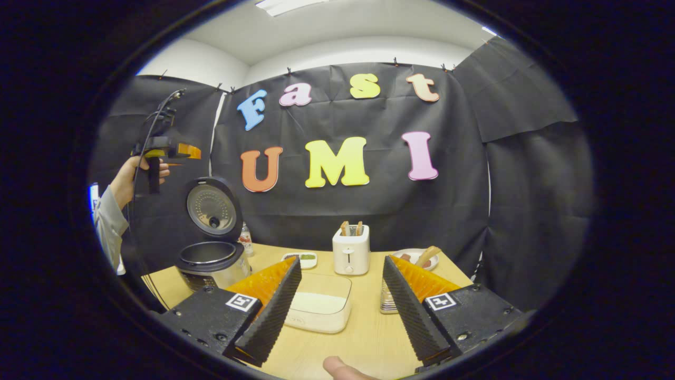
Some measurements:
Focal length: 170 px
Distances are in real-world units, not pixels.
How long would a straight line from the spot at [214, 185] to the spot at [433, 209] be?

approximately 97.7 centimetres

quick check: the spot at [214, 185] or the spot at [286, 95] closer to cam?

the spot at [214, 185]

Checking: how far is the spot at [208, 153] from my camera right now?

approximately 89.3 centimetres

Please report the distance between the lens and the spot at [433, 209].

approximately 80.6 centimetres

